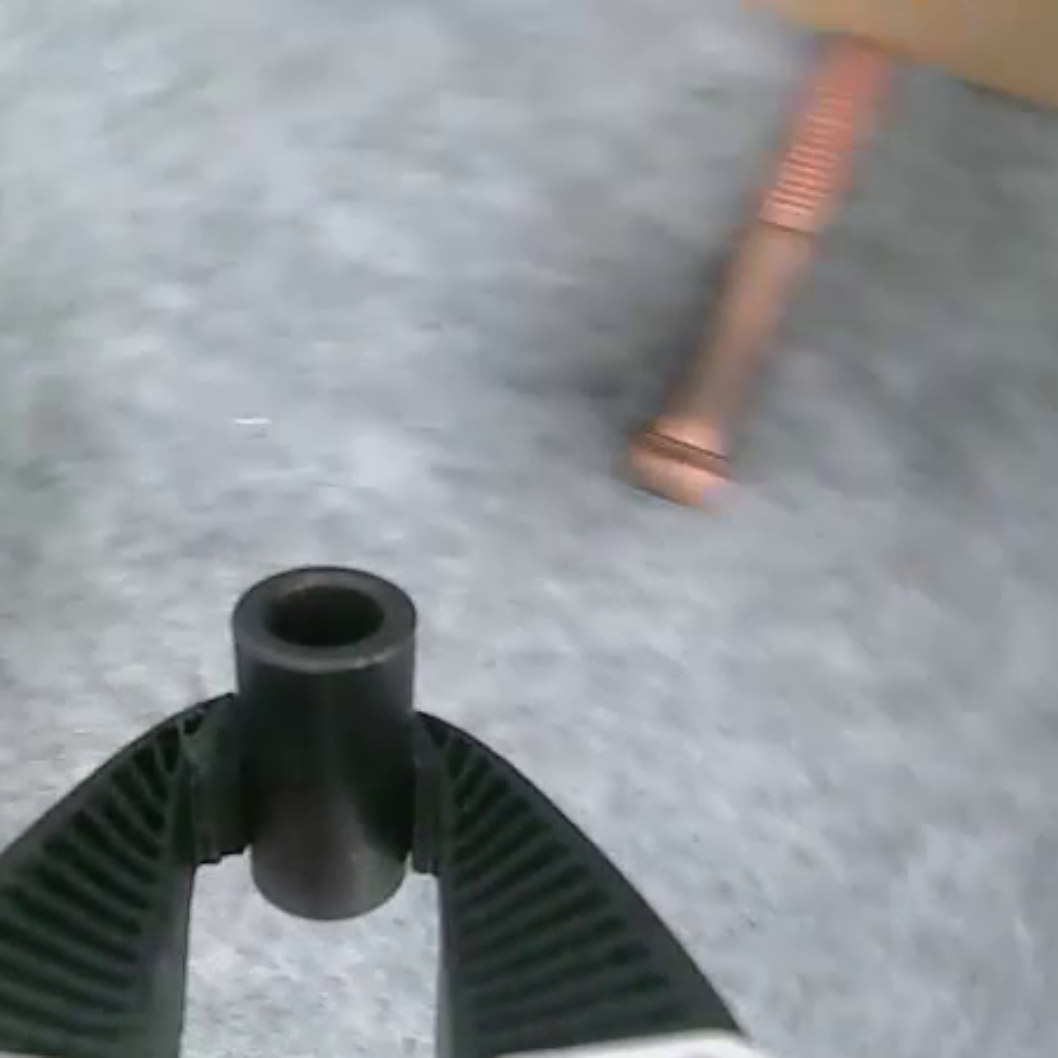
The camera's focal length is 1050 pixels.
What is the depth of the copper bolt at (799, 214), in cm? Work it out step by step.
Physical size ≈ 7.5 cm
Endpoints: (662, 494), (879, 51)
Size in the image = √((879 - 662)² + (494 - 51)²) = 493 px
Distance from the camera = focal length · physical size / size in the image = 1050 · 7.5 / 493 = 16.0 cm
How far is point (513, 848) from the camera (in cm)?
10.6
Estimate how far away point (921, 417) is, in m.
0.18
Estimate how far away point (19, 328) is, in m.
0.19
